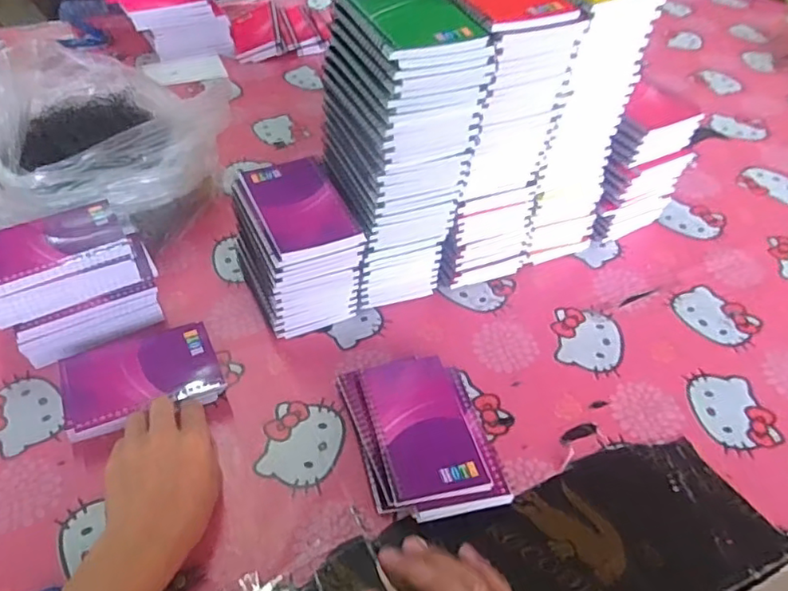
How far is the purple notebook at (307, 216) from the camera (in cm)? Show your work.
Opposite edges: (235, 182), (364, 243)
True span ≈ 13.7 cm
Span in the image = √((364 - 235)² + (243 - 182)²) = 143 px
Focal length ≈ 590 px
Distance from the camera = focal length · true span / span in the image = 590 · 13.7 / 143 = 56.5 cm
